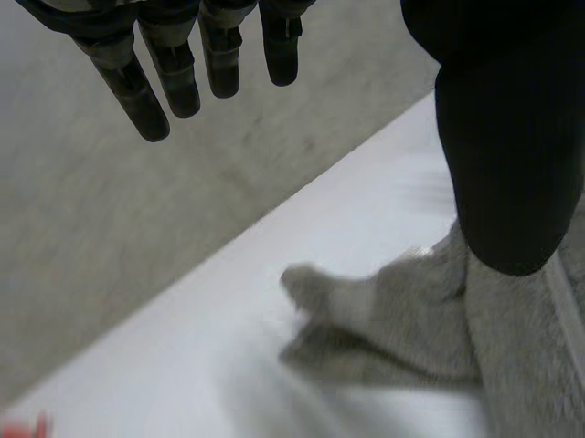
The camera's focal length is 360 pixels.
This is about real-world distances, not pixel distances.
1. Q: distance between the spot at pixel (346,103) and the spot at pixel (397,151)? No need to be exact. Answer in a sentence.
The distance of the spot at pixel (346,103) from the spot at pixel (397,151) is about 19 cm.
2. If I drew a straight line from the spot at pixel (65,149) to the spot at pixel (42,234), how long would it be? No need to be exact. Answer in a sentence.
Between the spot at pixel (65,149) and the spot at pixel (42,234), the distance is 14 cm.
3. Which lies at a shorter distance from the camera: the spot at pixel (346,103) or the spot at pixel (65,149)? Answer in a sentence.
The nearer to the camera, of the spot at pixel (346,103) and the spot at pixel (65,149), is the spot at pixel (65,149).
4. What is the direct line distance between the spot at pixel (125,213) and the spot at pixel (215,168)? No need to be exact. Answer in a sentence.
The segment joining the spot at pixel (125,213) and the spot at pixel (215,168) has a length of 18 cm.
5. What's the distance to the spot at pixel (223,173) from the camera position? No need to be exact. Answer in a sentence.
The z-distance from the camera to the spot at pixel (223,173) is 68 cm.
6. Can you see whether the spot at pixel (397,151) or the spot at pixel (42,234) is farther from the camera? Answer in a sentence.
Between the spot at pixel (397,151) and the spot at pixel (42,234), the one lying at greater depth is the spot at pixel (397,151).
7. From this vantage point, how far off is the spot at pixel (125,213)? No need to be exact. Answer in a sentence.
The distance from the camera to the spot at pixel (125,213) is 61 cm.
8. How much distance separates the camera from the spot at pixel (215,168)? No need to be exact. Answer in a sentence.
The spot at pixel (215,168) lies at roughly 67 cm from the camera.
